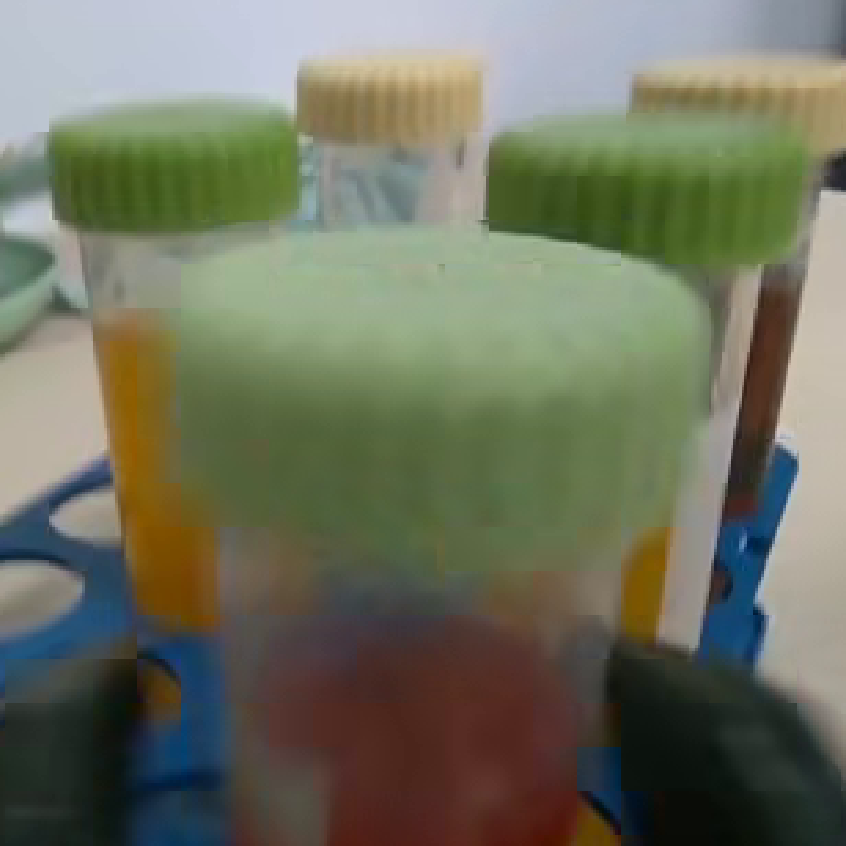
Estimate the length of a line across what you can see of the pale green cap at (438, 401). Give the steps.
Physical size ~ 3.7 cm
Opposite edges: (179, 401), (699, 401)
Apparent size = 699 - 179 = 520 px
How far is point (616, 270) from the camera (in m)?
0.083
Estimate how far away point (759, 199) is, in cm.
10.8
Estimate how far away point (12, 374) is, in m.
0.425
